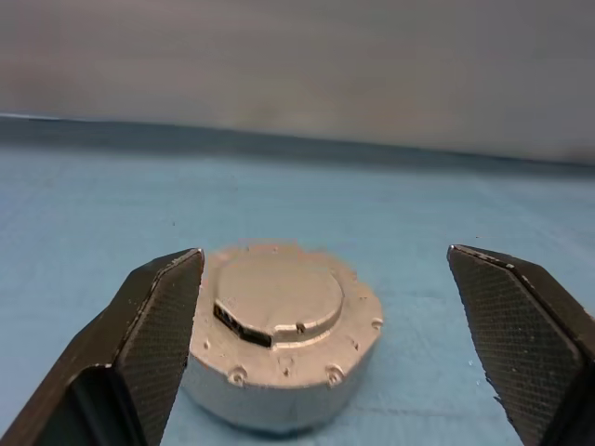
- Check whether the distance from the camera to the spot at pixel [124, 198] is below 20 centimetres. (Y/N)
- N.
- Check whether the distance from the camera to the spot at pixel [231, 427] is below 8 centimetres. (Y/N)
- N.
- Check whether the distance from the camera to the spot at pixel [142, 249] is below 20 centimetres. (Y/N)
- N.
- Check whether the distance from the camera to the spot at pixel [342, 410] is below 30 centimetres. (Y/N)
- Y.
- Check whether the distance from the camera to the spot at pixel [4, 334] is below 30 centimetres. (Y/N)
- Y.
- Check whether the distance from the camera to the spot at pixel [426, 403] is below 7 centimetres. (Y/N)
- N.
